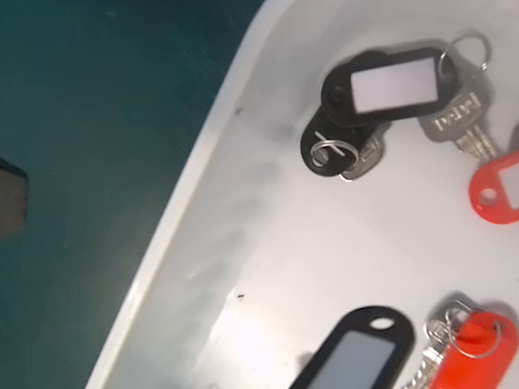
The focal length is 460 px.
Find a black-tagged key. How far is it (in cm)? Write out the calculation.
Location: (382, 87)
Endpoints: (321, 96), (459, 72)
Size in the image = √((459 − 321)² + (96 − 72)²) = 140 px
True size ≈ 4.8 cm
Depth = focal length × true size / size in the image = 460 × 4.8 / 140 = 15.8 cm
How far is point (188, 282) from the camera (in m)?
0.186
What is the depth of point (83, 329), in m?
0.235
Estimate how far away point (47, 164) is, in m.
0.223
